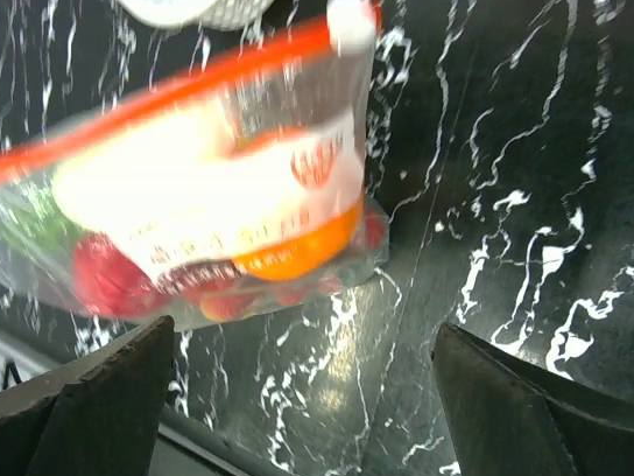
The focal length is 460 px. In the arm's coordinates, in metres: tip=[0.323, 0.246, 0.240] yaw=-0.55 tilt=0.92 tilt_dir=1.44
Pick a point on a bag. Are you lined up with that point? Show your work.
Bag: at (204, 203)
Going straight down, the gripper lands at: (445, 282)
Offset right in the image ≈ -0.071 m
Offset up in the image ≈ 0.048 m
Image right, in the arm's axes = (cos(yaw), sin(yaw)) = (cos(-0.55), sin(-0.55)) = (0.853, -0.523)
Image up, in the arm's axes = (-sin(yaw), cos(yaw)) = (0.523, 0.853)
Move = offset right × image right + offset up × image up = -0.071 × (0.853, -0.523) + 0.048 × (0.523, 0.853) = (-0.035, 0.078) m
Goal = tip + move = (0.323, 0.246) + (-0.035, 0.078) = (0.288, 0.324) m
Distance to move = √((-0.035)² + 0.078²) = 0.085 m
Lined up (within 0.02 m)? 0.085 ≥ 0.02, so no
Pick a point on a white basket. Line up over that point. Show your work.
White basket: at (220, 8)
Going straight down, the gripper lands at: (445, 282)
Offset right in the image ≈ -0.154 m
Offset up in the image ≈ 0.212 m
Image right, in the arm's axes = (cos(yaw), sin(yaw)) = (cos(-0.55), sin(-0.55)) = (0.853, -0.523)
Image up, in the arm's axes = (-sin(yaw), cos(yaw)) = (0.523, 0.853)
Move = offset right × image right + offset up × image up = -0.154 × (0.853, -0.523) + 0.212 × (0.523, 0.853) = (-0.020, 0.261) m
Goal = tip + move = (0.323, 0.246) + (-0.020, 0.261) = (0.303, 0.507) m
Distance to move = √((-0.020)² + 0.261²) = 0.262 m
Lined up already (within 0.02 m)? 0.262 ≥ 0.02, so no
